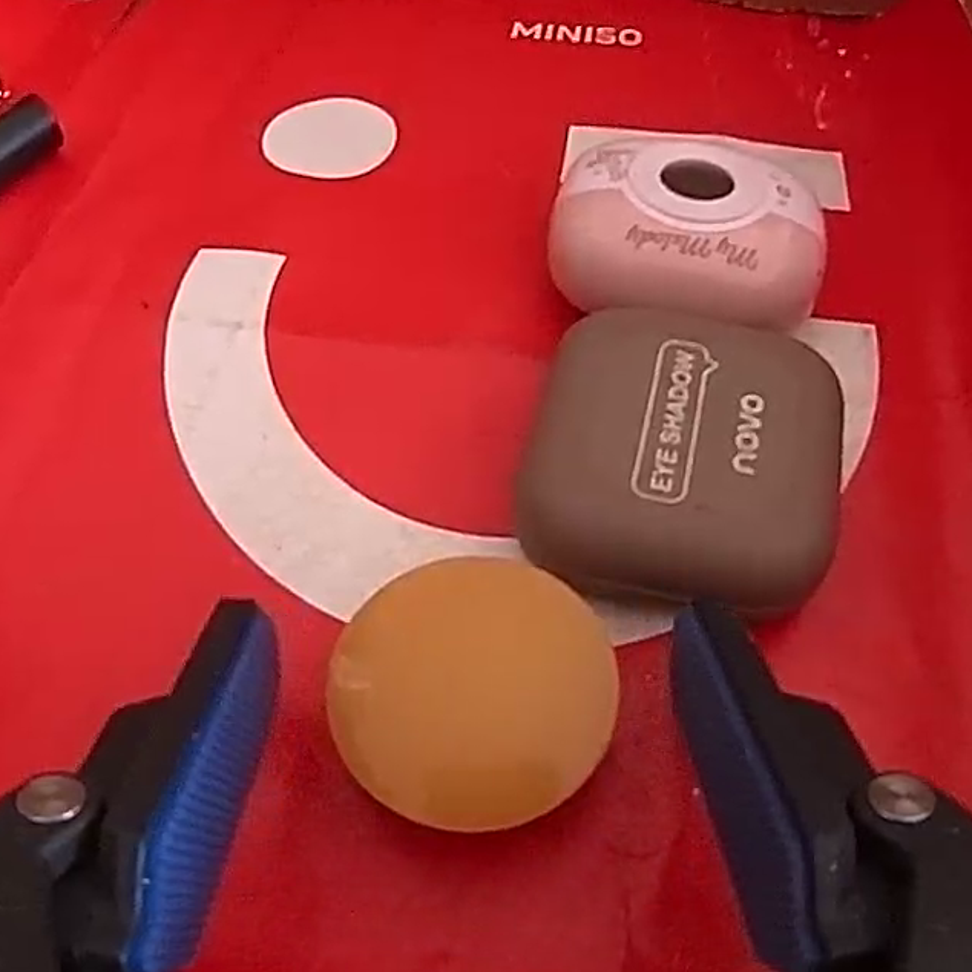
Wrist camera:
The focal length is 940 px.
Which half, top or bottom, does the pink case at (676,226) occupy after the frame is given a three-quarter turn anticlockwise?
Bottom
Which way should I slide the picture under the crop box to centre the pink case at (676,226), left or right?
Left
